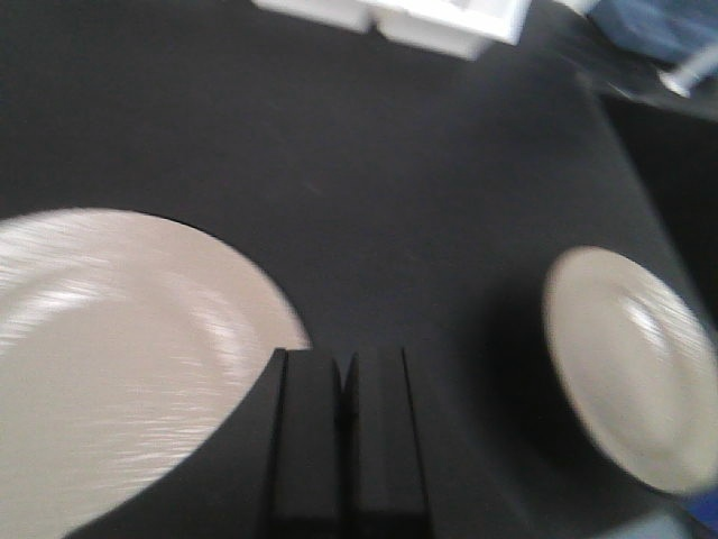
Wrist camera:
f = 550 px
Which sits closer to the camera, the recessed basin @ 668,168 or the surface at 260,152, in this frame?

The surface at 260,152

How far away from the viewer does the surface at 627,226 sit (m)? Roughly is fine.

0.68 m

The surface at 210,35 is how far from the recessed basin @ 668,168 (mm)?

767 mm

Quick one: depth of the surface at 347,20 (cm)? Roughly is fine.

59 cm

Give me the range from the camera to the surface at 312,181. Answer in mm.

485 mm

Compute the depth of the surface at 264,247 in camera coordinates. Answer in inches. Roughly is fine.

17 in

